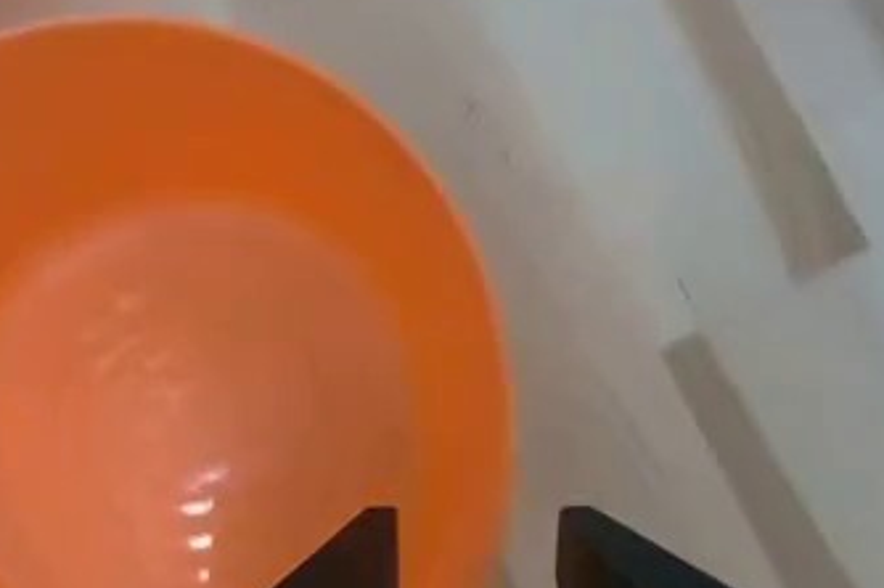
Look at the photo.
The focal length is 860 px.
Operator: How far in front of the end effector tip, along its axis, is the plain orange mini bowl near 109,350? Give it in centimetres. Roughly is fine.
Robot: 6 cm
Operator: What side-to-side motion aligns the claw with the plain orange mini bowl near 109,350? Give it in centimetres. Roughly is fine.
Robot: left: 7 cm
